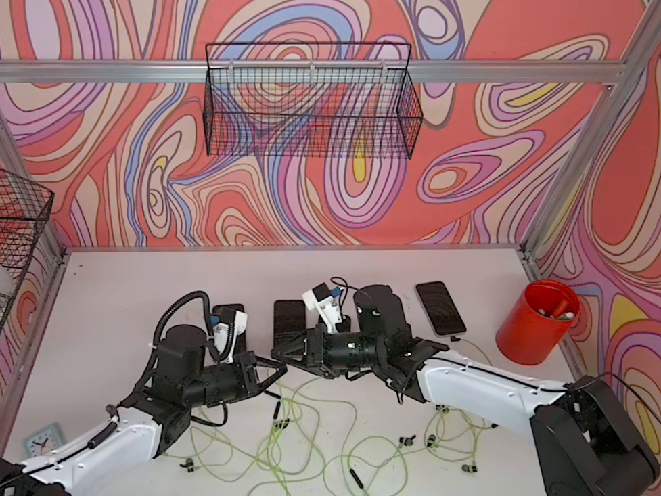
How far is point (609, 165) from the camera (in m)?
0.997
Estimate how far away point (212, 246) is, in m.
1.261
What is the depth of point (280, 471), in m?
0.880
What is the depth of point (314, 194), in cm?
115.8
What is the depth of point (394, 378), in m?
0.675
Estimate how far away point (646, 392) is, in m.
0.881
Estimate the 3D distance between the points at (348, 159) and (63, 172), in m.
0.629
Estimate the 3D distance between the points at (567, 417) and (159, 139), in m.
0.889
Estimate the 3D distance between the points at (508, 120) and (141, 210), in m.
0.826
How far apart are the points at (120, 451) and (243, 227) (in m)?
0.755
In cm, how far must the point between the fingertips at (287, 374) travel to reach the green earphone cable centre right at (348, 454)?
21.2
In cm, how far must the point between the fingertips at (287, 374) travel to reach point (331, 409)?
19.1
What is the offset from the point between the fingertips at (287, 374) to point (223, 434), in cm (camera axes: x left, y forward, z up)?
11.4, 10.3, -12.6
